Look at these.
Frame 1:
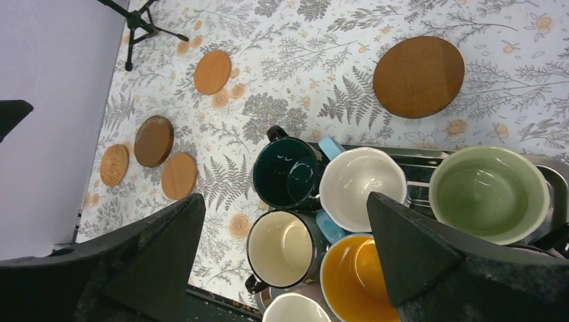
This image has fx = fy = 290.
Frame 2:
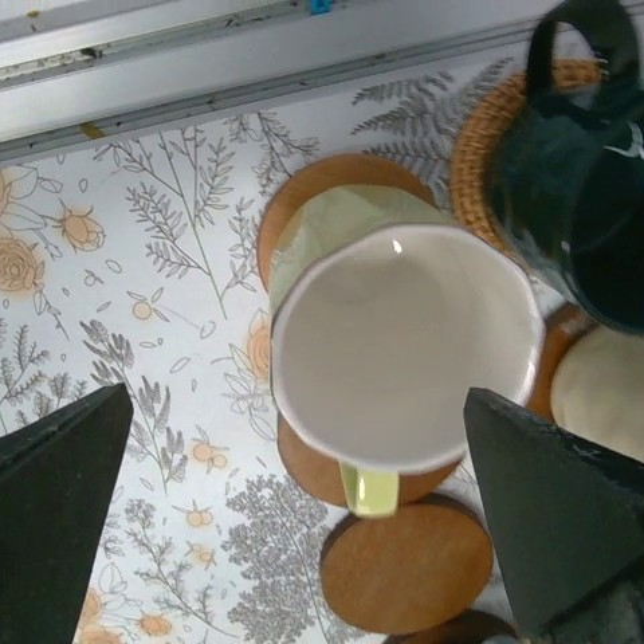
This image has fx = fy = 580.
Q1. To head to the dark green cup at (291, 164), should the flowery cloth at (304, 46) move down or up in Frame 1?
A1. down

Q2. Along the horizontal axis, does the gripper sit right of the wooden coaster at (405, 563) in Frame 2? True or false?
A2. false

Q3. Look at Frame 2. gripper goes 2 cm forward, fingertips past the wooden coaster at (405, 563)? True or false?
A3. false

